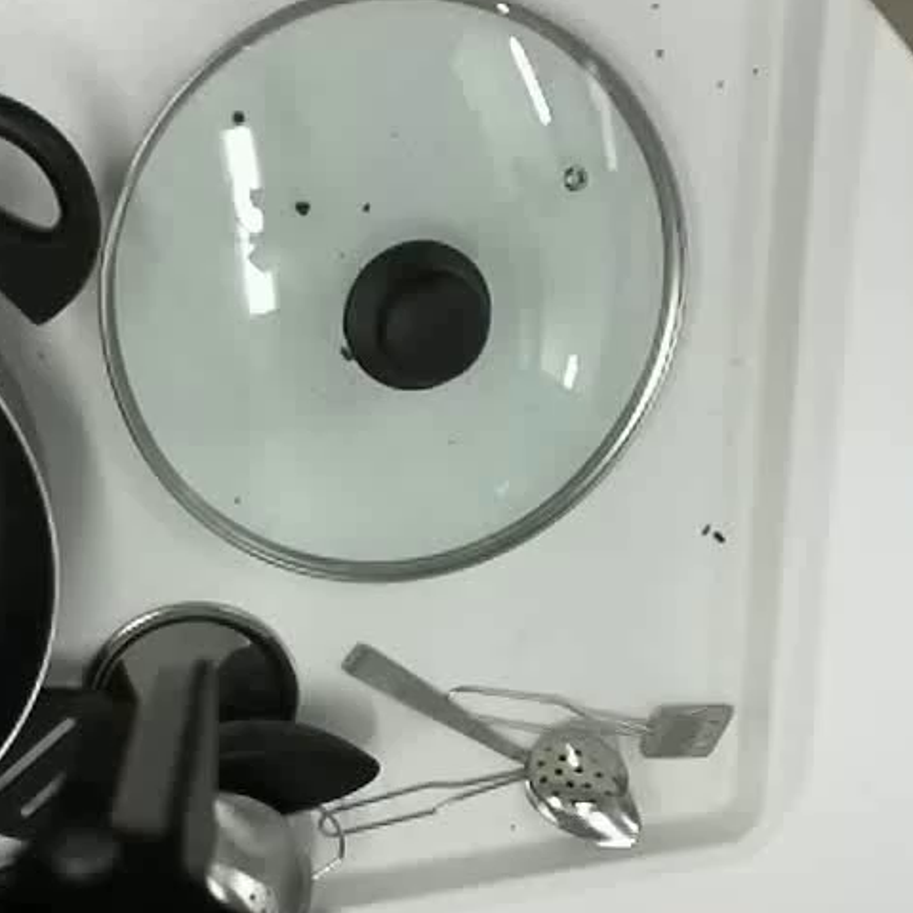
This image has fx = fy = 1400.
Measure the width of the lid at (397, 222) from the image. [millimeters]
about 244mm

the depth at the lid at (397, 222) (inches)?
about 22.7in

